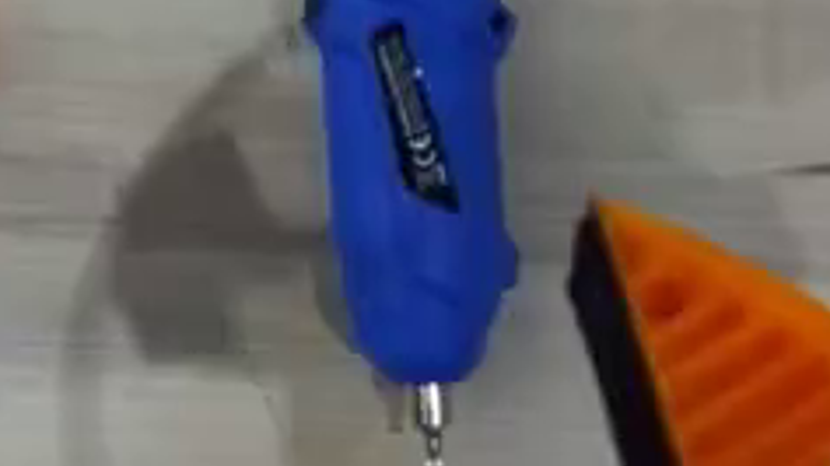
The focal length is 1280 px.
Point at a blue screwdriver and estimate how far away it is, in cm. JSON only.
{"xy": [393, 26], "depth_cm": 33.0}
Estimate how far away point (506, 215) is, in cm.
37.4
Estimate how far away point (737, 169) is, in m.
0.37
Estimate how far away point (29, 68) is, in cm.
37.8
